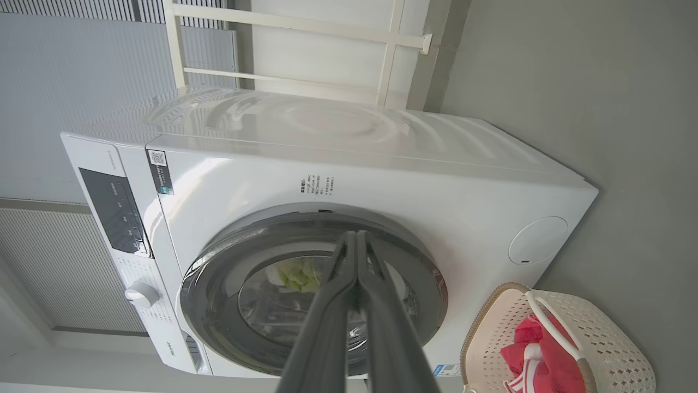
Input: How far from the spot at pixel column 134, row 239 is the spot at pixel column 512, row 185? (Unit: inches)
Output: 22.9 inches
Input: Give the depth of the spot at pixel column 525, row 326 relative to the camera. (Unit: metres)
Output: 0.437 metres
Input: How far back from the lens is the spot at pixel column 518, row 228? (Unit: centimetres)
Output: 41.6 centimetres
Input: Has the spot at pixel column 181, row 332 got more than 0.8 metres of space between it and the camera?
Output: no
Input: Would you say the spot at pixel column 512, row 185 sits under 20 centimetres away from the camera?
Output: no
